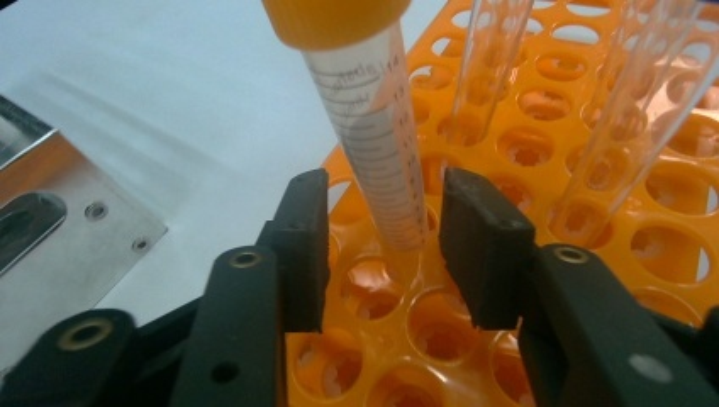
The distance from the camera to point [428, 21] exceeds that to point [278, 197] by 2.7 in.
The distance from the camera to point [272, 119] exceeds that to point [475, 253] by 6.0 in.
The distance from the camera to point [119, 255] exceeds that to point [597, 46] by 1.1 in.
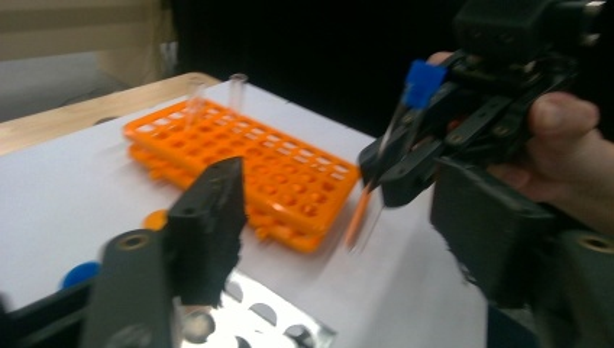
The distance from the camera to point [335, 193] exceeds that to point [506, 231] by 9.6 in.
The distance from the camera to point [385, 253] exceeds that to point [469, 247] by 9.7 in.
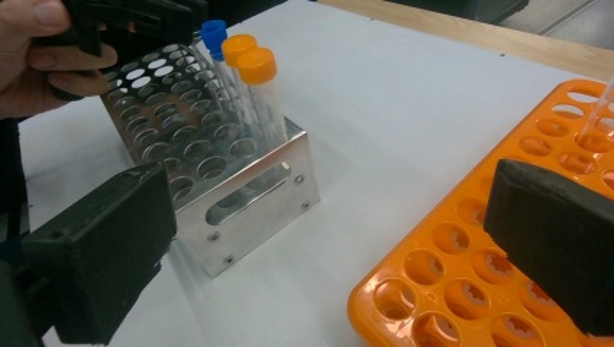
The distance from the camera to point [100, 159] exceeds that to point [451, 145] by 2.9 in.
